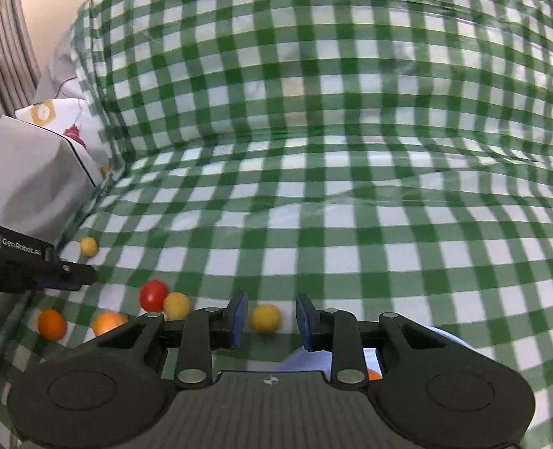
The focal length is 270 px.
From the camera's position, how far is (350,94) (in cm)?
38.1

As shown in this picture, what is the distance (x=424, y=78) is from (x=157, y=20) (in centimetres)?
46.1

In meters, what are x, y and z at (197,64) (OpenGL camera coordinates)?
(-0.129, 0.266, -0.376)

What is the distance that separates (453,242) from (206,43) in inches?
17.48

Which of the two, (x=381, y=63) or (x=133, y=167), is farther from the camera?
(x=133, y=167)

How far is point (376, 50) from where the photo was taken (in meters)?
0.336

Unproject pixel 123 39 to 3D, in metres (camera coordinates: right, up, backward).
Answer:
(-0.279, 0.345, -0.347)

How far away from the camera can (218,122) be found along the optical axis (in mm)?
431

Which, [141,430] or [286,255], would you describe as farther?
[286,255]

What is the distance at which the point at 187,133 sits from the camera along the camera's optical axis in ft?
1.464

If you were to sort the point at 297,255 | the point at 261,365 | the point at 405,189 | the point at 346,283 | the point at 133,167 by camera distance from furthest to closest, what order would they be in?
the point at 133,167, the point at 405,189, the point at 297,255, the point at 346,283, the point at 261,365

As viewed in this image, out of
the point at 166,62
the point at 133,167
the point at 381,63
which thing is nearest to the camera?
the point at 381,63

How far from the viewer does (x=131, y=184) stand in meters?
0.425

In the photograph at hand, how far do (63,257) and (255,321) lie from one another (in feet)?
1.003

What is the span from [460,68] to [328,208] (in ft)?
1.132

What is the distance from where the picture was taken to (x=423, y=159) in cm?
33.8

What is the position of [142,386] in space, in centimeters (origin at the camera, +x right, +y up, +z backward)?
(-3.0, -3.6, -4.6)

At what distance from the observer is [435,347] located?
66mm

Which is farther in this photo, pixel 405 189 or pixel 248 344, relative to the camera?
pixel 405 189

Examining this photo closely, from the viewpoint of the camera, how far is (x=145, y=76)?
15.14 inches

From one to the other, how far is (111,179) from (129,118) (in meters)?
0.124

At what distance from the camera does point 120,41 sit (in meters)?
0.349

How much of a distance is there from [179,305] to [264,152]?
10.82 inches
